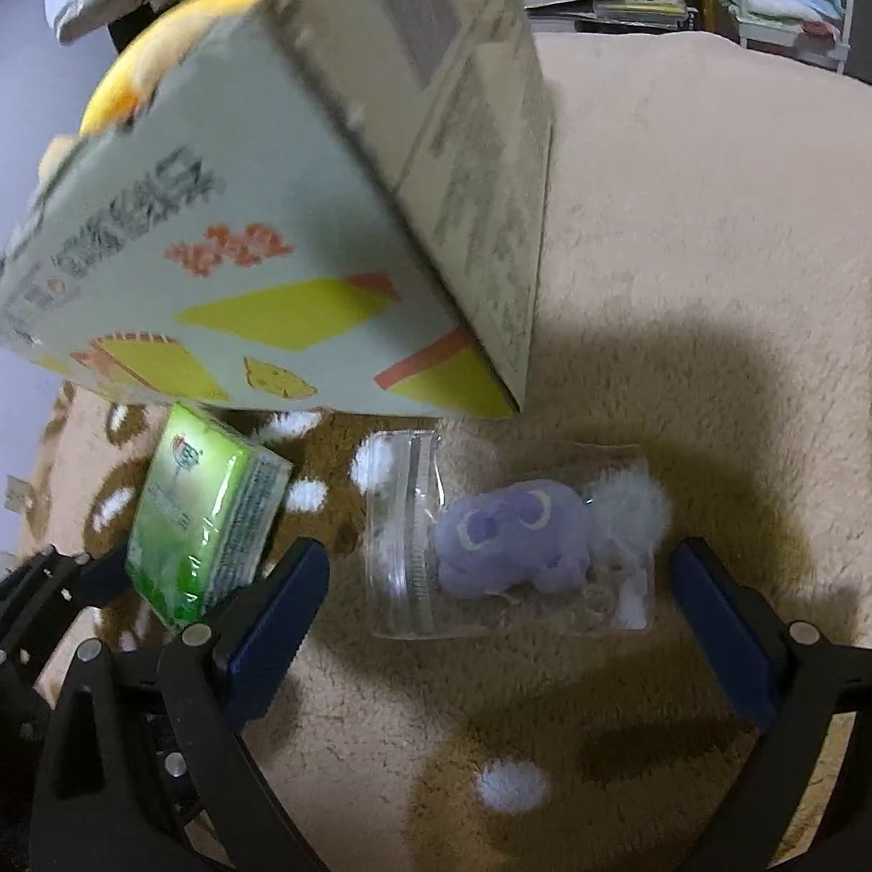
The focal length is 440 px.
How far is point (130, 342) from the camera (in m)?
0.088
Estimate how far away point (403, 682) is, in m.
0.109
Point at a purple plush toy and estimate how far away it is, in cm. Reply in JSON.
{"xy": [523, 533], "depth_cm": 10.4}
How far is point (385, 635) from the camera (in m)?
0.114
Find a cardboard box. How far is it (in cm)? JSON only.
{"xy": [317, 218], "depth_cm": 4.8}
